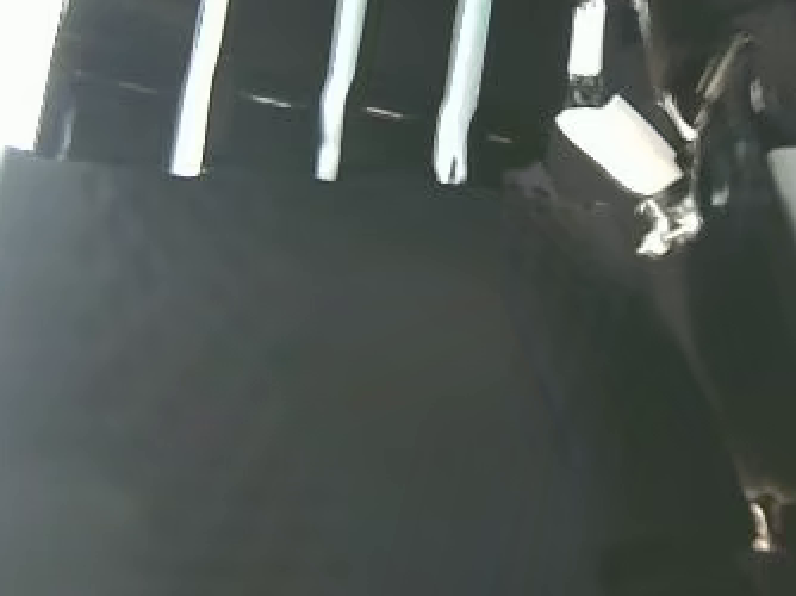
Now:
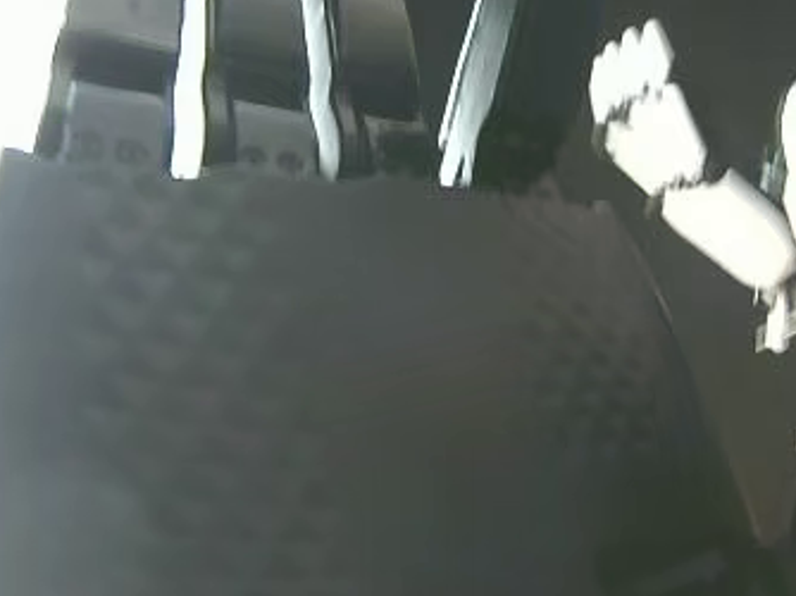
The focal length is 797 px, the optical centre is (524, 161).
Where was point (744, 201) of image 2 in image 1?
[623, 128]
